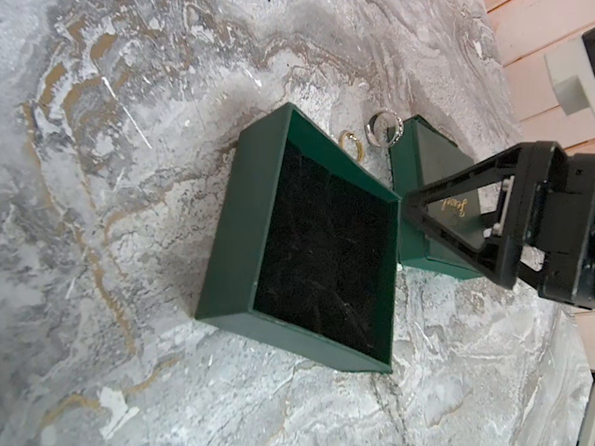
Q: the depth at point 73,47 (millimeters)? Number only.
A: 152
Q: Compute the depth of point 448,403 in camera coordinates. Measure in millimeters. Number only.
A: 276
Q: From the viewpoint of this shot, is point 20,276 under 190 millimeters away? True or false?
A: True
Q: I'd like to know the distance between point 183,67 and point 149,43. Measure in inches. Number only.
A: 0.6
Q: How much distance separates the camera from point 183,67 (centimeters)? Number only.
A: 18.3
